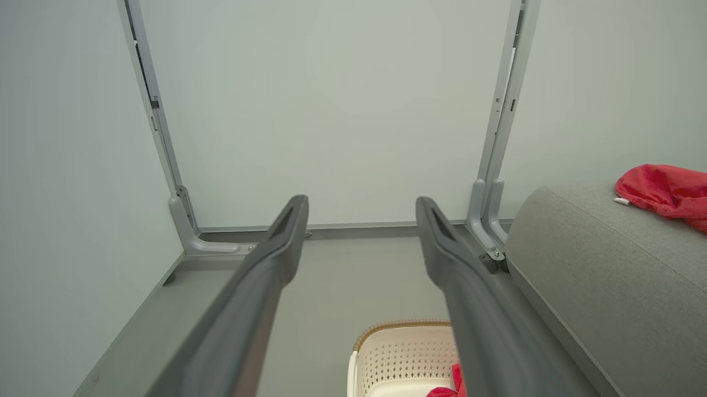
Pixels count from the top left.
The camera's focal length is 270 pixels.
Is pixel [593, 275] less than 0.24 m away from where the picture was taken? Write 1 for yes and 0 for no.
0
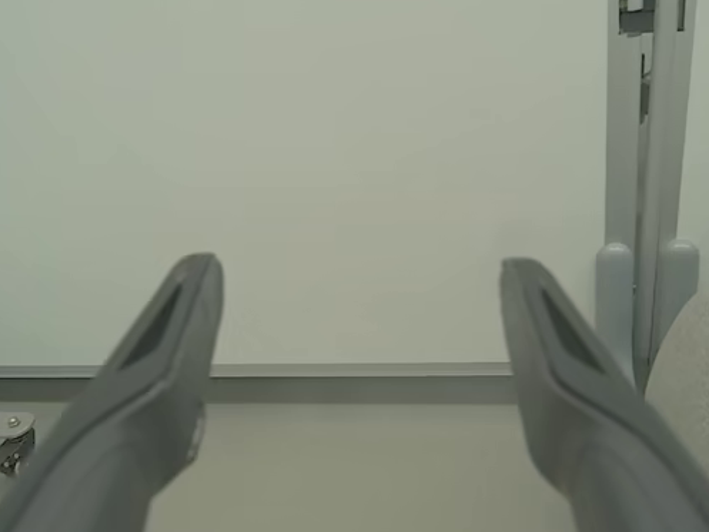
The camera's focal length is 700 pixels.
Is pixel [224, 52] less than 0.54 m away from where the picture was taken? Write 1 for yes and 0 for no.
0
